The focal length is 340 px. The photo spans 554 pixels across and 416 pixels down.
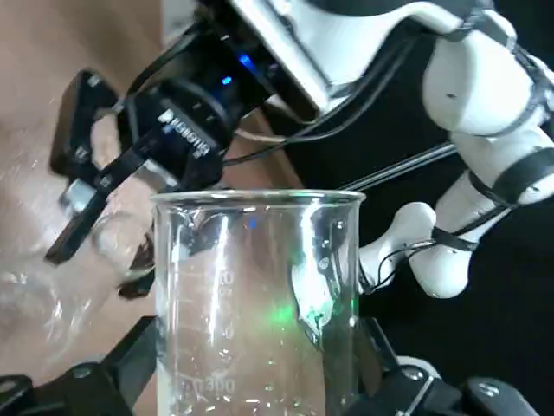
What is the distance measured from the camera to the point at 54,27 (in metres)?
0.436

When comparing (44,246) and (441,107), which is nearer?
(44,246)

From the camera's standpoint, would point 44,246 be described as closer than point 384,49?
Yes

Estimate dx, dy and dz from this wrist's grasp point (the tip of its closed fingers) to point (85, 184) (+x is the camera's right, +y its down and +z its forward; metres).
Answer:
(-0.093, -0.066, 0.020)

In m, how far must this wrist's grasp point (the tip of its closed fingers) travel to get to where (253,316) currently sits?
0.040

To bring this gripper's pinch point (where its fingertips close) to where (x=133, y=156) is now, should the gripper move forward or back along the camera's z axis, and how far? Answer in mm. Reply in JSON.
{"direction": "forward", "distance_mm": 45}

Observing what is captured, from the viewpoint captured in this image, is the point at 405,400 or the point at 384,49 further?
the point at 384,49

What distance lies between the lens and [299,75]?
0.723 feet

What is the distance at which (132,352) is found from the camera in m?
0.112

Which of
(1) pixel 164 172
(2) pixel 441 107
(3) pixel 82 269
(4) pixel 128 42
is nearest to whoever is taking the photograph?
(1) pixel 164 172

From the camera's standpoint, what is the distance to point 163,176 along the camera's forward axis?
0.220m

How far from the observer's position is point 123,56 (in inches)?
21.94

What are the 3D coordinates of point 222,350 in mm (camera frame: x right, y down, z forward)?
(-20, 49, 119)

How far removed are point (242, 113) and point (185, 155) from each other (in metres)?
0.061

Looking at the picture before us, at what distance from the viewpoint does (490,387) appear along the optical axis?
8.8 centimetres

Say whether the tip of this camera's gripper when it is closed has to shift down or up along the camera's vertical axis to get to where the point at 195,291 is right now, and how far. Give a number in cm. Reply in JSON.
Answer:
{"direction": "up", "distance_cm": 2.3}

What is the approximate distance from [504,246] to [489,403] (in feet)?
3.431

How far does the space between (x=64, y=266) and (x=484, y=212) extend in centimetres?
60.7

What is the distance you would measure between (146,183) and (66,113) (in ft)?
0.194

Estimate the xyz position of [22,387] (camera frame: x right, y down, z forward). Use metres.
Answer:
(-0.070, 0.048, 0.091)

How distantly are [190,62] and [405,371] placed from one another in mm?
228

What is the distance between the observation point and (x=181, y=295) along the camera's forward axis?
0.393 ft

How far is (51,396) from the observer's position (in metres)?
0.093

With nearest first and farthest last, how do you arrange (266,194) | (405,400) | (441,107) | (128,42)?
(405,400), (266,194), (441,107), (128,42)

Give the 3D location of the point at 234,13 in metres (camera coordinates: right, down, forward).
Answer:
(-0.028, -0.124, 0.208)

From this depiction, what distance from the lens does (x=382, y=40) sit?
0.305 m

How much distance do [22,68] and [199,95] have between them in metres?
0.273
